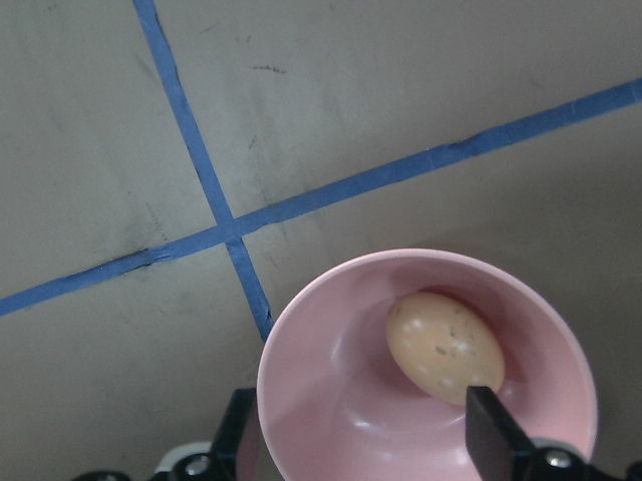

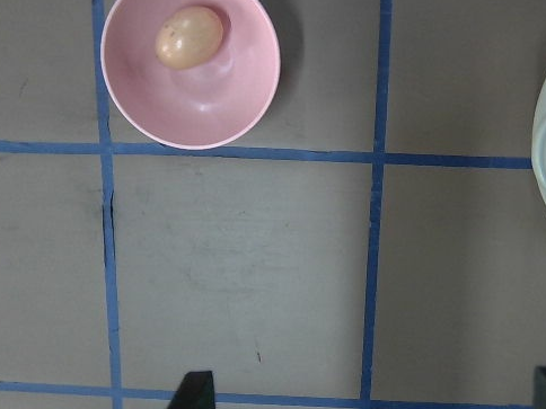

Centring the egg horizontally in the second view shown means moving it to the right.
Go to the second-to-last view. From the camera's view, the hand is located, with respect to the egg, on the left.
